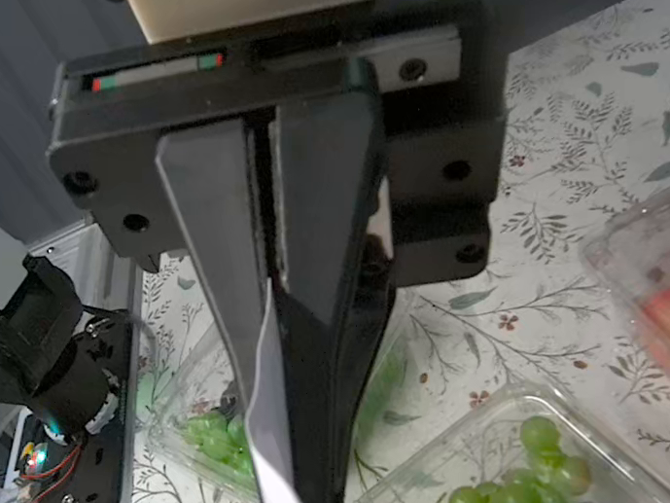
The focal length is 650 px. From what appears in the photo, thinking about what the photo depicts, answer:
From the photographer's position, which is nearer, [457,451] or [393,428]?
[457,451]

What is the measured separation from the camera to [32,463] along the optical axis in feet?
1.650

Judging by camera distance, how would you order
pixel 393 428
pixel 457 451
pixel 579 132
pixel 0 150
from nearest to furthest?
pixel 457 451
pixel 393 428
pixel 579 132
pixel 0 150

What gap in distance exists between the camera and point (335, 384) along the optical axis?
4.69 inches

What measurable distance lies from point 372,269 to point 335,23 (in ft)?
0.169

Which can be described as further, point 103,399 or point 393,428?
point 103,399

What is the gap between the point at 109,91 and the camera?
0.142 m

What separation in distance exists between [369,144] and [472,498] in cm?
25.7

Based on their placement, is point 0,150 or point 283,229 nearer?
point 283,229

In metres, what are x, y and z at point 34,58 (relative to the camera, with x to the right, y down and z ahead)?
(-0.313, -0.182, 0.675)

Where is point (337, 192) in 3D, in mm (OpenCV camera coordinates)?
(0, -10, 124)

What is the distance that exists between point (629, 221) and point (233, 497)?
1.029ft

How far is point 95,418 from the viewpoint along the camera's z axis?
51.8 cm

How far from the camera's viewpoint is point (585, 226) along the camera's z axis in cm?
50.2

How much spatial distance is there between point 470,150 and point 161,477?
0.398 m

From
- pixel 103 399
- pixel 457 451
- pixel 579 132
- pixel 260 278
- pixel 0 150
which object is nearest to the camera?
pixel 260 278

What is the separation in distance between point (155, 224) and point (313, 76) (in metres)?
0.052

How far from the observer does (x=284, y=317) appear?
0.385 feet

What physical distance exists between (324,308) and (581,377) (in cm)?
34.0

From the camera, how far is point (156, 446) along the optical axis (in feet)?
1.631

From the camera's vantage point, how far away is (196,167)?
0.129 meters

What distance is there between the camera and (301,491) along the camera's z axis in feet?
0.360

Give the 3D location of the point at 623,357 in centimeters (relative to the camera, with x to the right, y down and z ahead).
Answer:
(17.5, 6.3, 41.3)
